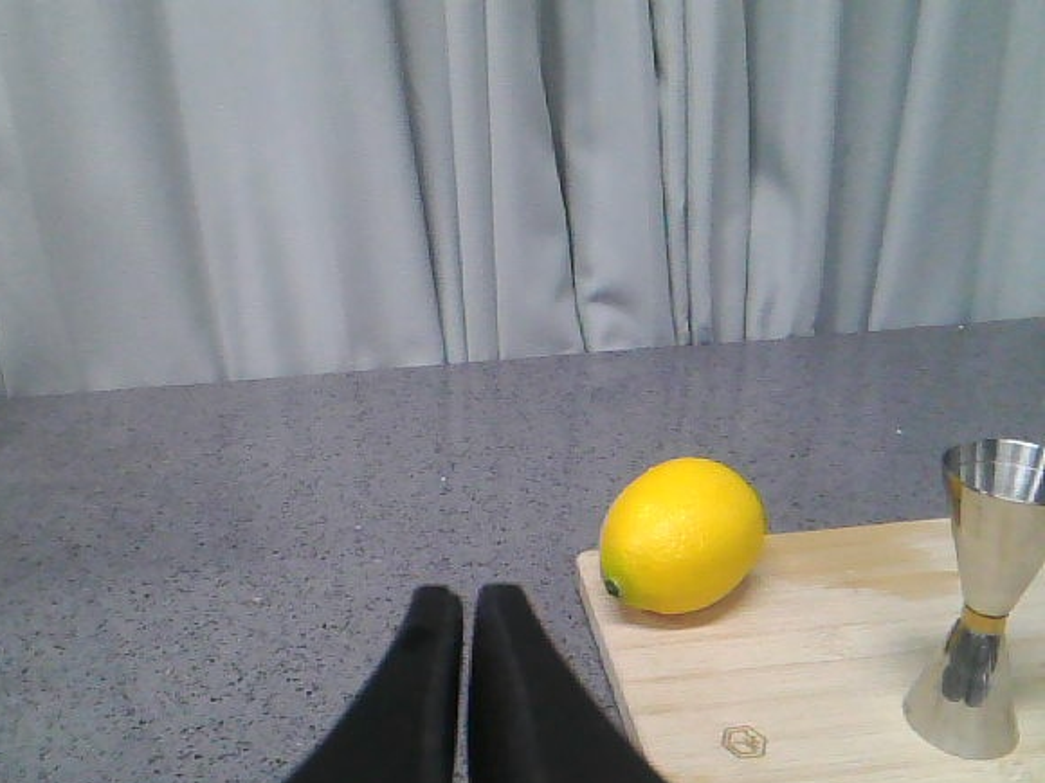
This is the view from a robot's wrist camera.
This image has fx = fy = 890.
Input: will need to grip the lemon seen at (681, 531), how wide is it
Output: Close to 76 mm.
